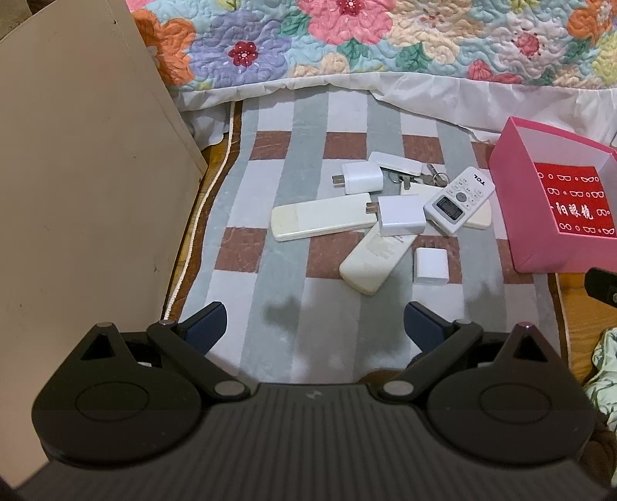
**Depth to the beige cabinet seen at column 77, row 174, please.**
It's roughly 0.213 m from the lens.

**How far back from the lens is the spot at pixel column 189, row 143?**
Approximately 0.429 m.

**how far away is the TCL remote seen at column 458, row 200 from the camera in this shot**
About 0.354 m from the camera.

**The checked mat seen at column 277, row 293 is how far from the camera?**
The camera is 0.359 m from the checked mat seen at column 277, row 293.

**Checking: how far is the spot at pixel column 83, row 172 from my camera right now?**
0.221 m or so.

